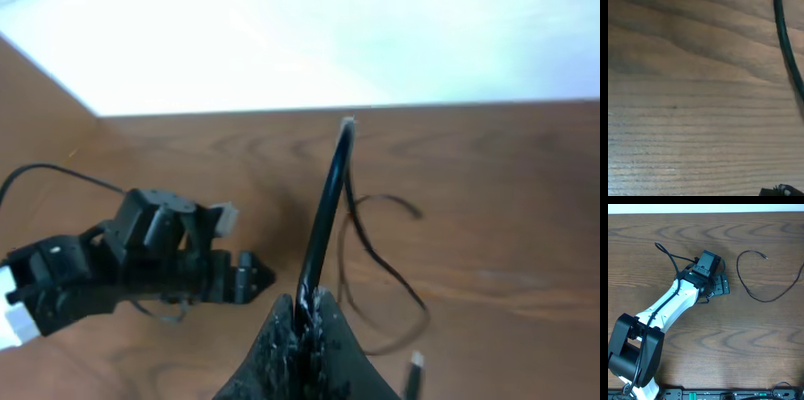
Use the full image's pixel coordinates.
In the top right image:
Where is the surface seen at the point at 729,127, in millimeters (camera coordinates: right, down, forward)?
(13, 17, 188)

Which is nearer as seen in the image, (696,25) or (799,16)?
(696,25)

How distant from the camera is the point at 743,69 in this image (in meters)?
0.19

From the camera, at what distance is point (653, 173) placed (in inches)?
6.60

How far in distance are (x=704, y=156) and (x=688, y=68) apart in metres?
0.05

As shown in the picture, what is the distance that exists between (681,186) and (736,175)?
0.121 feet

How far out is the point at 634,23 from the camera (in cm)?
15.1

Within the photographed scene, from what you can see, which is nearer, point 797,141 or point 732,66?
point 732,66

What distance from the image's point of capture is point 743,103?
191 millimetres

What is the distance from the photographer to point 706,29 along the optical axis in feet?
0.56

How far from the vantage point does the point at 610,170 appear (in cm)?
15.5

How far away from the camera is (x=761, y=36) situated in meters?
0.19

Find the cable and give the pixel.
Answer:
(797, 80)

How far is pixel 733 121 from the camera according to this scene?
18.9 cm

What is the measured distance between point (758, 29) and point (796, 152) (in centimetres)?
8.4

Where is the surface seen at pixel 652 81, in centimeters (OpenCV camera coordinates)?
(-2.9, -0.9, 16.0)

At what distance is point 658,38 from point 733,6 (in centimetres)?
4.8

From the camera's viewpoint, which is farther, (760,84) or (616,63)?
(760,84)
